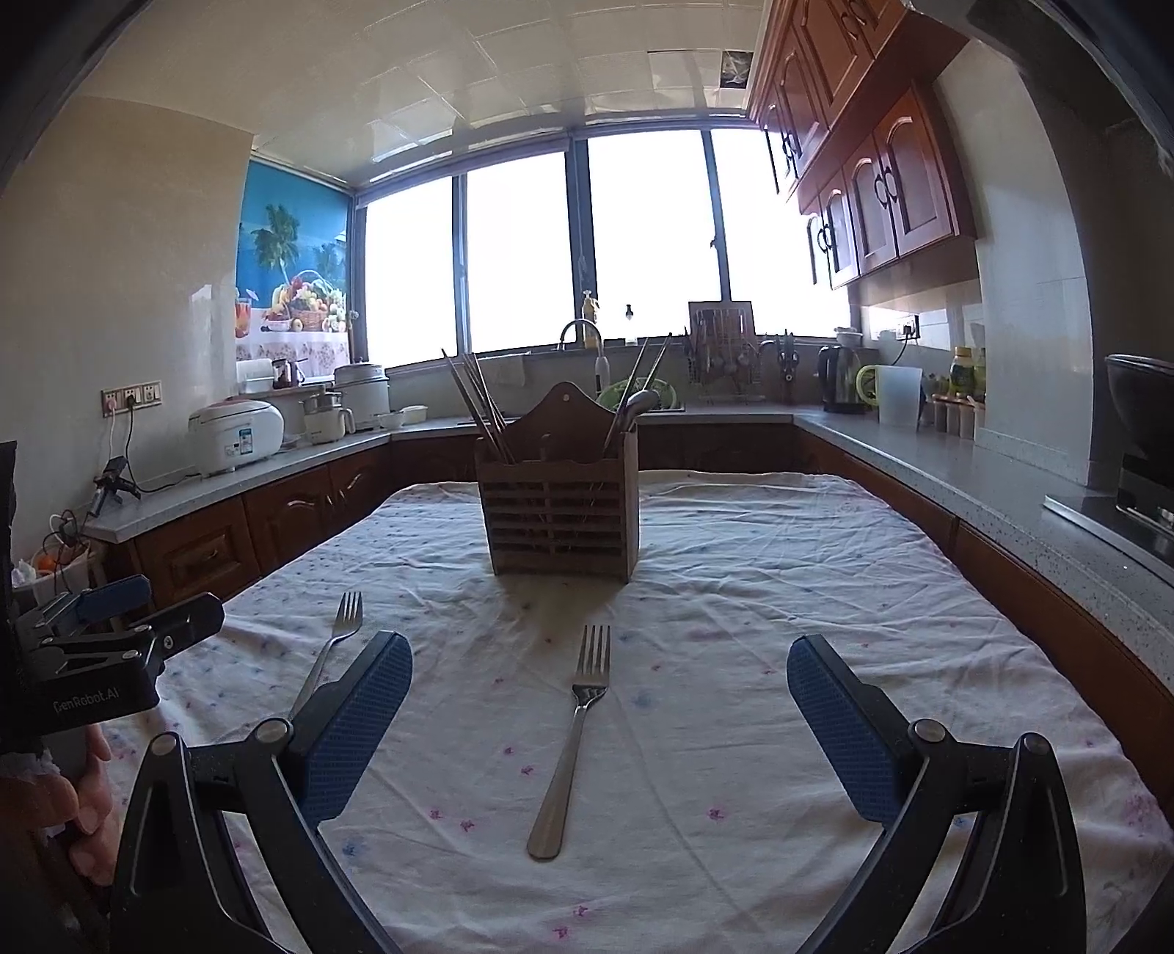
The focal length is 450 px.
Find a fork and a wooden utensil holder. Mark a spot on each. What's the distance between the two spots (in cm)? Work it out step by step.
Fork: at (593, 671), depth ~ 28.6 cm
Wooden utensil holder: at (569, 514), depth ~ 41.3 cm
Gap across the image ~ 10.3 cm
Depth gap = 41.3 - 28.6 = 12.7 cm
Distance = sqrt(gap across the image**2 + depth gap**2) = sqrt(10.3**2 + 12.7**2) = 16.4 cm
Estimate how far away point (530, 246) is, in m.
1.99
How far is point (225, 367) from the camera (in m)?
1.26
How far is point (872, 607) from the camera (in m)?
0.32
